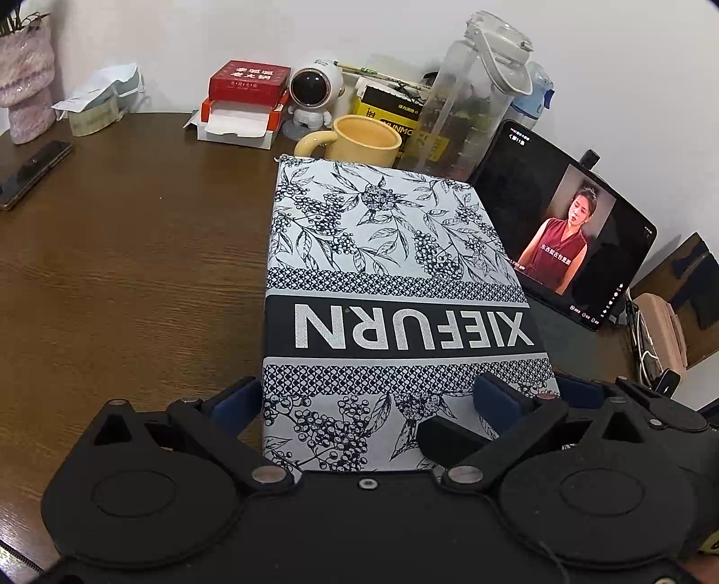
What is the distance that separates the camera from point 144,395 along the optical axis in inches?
8.47

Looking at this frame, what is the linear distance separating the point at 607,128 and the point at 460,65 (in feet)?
1.50

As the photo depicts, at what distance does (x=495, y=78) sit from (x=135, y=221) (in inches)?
17.10

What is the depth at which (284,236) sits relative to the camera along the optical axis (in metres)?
0.17

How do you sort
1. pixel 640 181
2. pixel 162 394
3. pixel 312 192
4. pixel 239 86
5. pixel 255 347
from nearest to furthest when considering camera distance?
pixel 312 192, pixel 162 394, pixel 255 347, pixel 239 86, pixel 640 181

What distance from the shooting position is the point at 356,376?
0.14 metres

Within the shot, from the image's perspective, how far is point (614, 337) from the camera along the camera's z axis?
0.44 metres

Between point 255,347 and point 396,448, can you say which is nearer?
point 396,448

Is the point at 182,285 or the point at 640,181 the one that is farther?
the point at 640,181

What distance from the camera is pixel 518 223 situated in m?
0.38

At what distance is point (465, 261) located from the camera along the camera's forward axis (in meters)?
0.19

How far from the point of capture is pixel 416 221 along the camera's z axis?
0.660 feet

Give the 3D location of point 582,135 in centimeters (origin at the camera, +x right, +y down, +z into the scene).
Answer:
(45.5, -34.1, 54.4)

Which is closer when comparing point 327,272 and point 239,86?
point 327,272

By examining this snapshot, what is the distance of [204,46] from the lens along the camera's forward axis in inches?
14.70

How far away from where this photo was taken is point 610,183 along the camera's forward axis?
640mm

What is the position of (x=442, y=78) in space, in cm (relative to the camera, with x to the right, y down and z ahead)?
(9.5, -27.8, 35.5)

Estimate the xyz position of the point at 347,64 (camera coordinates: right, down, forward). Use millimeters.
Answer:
(-33, -364, 436)

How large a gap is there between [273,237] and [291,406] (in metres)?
0.09

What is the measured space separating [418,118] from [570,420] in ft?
1.41

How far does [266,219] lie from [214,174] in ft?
0.36

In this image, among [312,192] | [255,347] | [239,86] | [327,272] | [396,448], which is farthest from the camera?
[239,86]

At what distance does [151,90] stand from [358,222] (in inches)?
21.12
